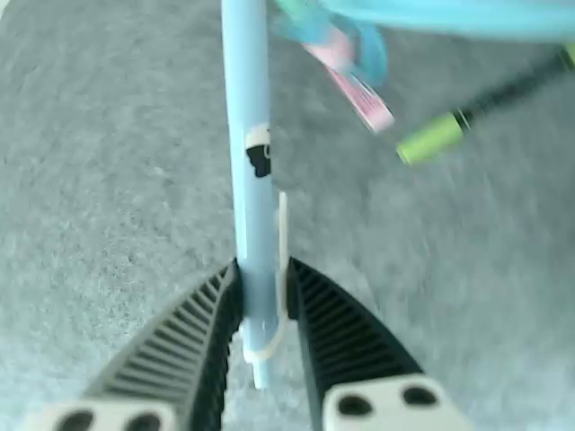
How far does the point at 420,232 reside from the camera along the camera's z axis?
270 millimetres

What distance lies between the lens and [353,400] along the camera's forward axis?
7.7 centimetres

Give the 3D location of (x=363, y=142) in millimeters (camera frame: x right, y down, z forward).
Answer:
(53, -52, 279)

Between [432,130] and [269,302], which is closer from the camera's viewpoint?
[269,302]

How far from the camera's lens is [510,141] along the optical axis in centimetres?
25.7

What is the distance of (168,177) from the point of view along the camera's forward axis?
12.27 inches

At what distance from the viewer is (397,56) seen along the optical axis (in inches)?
10.77

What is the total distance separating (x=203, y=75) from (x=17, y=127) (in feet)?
0.575

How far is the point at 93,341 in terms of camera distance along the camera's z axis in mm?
329

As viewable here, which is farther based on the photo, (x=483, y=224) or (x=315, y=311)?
(x=483, y=224)

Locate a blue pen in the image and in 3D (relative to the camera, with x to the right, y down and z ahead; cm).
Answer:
(247, 135), at (-1.0, -2.2, 10.8)

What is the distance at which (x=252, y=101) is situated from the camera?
10.6 centimetres

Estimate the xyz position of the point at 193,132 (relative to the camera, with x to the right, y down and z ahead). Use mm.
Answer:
(-70, -64, 307)

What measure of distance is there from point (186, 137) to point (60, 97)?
0.392 ft

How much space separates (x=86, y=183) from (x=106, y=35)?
0.391ft

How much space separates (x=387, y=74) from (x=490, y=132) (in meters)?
0.076

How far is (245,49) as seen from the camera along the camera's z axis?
101mm

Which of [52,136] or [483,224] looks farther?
[52,136]
